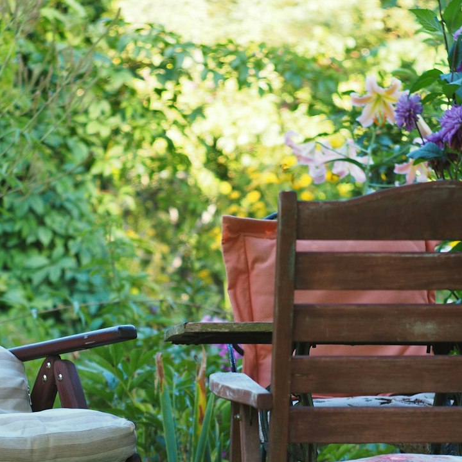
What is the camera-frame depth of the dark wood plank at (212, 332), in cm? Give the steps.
Edges: (165, 332), (272, 334)
Actual size parallel to the image plane ≈ 23.2 cm
Size in the image = √((272 − 165)² + (334 − 332)²) = 107 px
Focal length ≈ 1780 px
Depth = focal length × actual size ÷ size in the image = 1780 × 23.2 ÷ 107 = 385.9 cm
